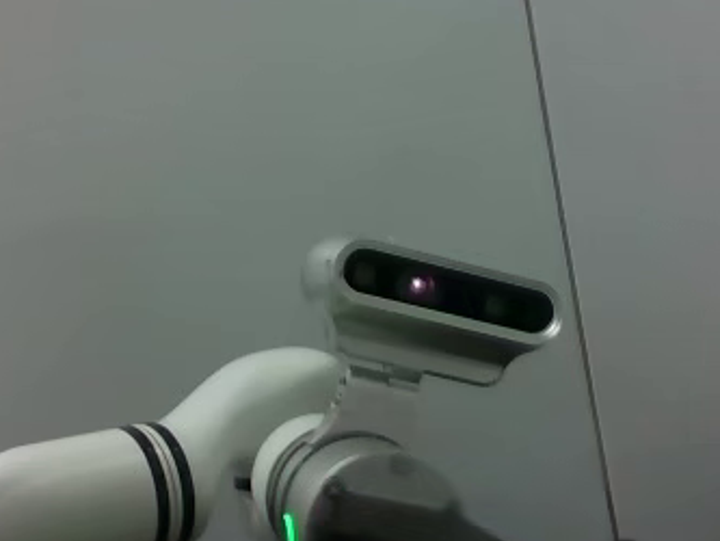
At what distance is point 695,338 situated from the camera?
85.6 centimetres

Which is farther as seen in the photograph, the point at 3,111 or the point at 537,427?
the point at 537,427

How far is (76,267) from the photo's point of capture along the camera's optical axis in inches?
29.96

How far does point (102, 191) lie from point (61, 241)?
0.037 m

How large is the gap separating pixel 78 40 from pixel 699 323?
0.429m

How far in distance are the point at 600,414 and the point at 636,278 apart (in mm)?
91

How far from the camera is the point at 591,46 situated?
820mm

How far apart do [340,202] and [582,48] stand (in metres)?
0.181

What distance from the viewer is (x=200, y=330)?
78.1 cm

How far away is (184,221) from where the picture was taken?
2.536 feet

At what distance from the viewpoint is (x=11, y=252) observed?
2.466ft

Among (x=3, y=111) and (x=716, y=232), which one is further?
(x=716, y=232)

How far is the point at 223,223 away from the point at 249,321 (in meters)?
0.061

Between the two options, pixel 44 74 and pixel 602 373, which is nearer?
pixel 44 74

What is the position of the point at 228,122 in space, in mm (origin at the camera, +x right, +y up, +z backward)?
(-78, 87, -773)

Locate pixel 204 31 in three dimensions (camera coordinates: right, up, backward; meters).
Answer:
(-0.090, 0.139, -0.765)

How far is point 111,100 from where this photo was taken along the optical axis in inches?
29.77

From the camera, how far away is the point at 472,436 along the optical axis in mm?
828

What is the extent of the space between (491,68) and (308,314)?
0.621 feet

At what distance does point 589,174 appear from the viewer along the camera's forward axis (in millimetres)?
828

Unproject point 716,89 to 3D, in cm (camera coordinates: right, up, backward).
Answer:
(22.9, 11.6, -84.2)
